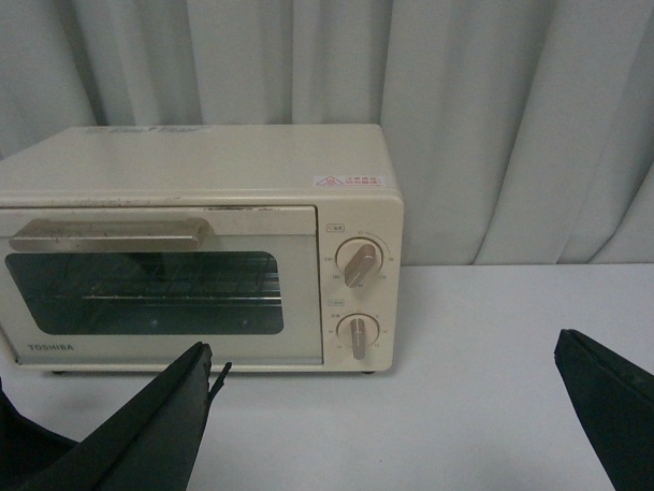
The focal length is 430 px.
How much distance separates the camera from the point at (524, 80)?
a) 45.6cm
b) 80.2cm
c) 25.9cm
a)
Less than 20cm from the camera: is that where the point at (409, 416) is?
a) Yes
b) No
b)
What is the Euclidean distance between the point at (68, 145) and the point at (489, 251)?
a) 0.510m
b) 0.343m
a)
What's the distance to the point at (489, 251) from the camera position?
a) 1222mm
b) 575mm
b)
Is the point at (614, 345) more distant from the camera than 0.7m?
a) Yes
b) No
b)
